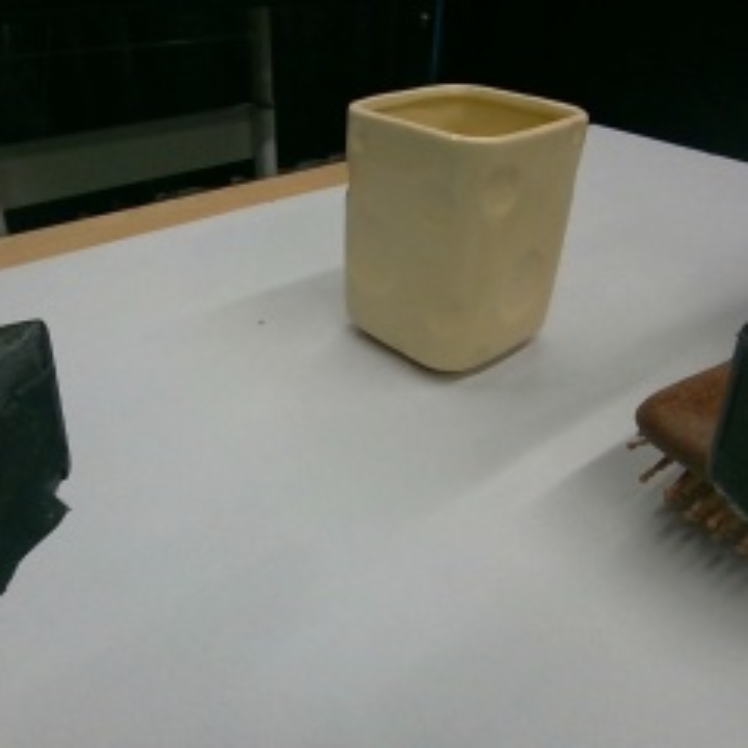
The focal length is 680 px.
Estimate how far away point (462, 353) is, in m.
0.296
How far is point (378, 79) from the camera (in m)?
2.306
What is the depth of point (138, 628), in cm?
19.5
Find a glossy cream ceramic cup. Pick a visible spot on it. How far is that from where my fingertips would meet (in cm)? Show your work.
Where the fingertips would meet: pixel (401, 412), depth ~ 11.2 cm
Glossy cream ceramic cup: pixel (465, 151), depth ~ 24.8 cm
Forward = object depth - fingertip depth = 24.8 - 11.2 = 13.6 cm
Right of the fingertips ~ 3.7 cm
Down from the fingertips ~ -8.8 cm
Total distance = sqrt(forward**2 + right**2 + down**2) = sqrt(13.6**2 + 3.7**2 + (-8.8)**2) = 16.6 cm
